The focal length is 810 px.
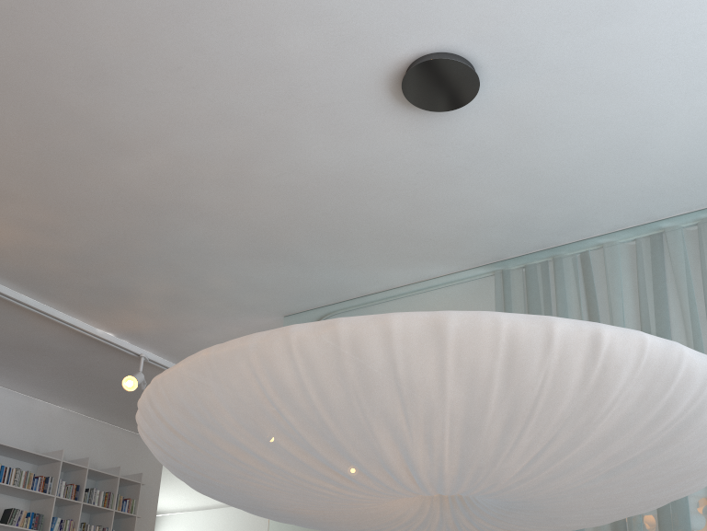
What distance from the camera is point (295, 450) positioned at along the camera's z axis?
1.57 m

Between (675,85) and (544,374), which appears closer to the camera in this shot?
(544,374)

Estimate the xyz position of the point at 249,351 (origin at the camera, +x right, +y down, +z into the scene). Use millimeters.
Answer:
(-185, 153, 1456)

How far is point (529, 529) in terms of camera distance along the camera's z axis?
2038 millimetres

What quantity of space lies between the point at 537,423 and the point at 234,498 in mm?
835

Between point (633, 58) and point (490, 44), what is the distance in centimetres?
43

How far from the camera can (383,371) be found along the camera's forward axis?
1382mm

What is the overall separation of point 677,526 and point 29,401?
4177 mm

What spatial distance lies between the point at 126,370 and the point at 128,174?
2.09 m

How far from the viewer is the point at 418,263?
141 inches

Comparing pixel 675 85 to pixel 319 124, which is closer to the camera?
pixel 675 85

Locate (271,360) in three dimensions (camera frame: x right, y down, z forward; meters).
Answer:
(-0.14, 0.17, 1.43)

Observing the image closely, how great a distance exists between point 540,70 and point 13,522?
4.02 metres

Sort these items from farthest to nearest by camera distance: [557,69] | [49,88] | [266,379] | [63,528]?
[63,528]
[49,88]
[557,69]
[266,379]

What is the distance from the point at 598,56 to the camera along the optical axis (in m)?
2.44

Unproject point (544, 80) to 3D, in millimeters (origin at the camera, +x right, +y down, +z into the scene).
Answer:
(590, -567, 2543)

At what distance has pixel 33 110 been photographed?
9.15 feet

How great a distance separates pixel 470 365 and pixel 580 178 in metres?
1.81

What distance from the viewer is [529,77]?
8.32 ft

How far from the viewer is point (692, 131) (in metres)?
2.72

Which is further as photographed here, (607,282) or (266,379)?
(607,282)

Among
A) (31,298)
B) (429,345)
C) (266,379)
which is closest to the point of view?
(429,345)

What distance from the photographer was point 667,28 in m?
2.34
